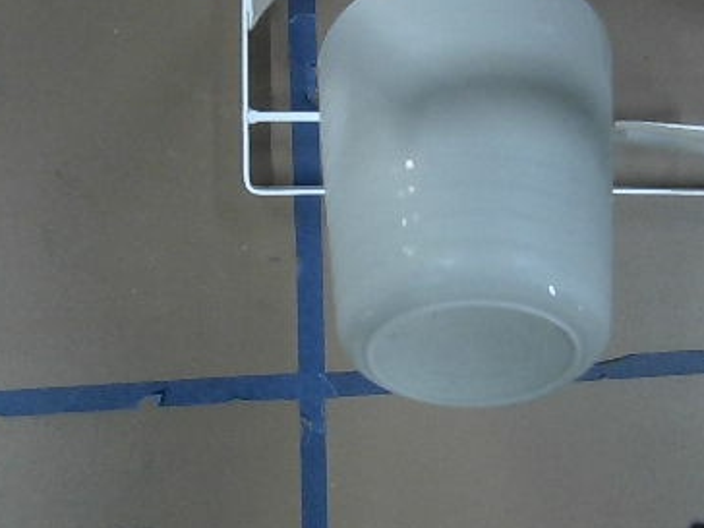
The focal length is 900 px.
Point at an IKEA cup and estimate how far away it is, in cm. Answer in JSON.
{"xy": [465, 72], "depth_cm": 19.2}
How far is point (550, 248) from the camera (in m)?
0.18
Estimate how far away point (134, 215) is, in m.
0.32
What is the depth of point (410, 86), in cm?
19.4
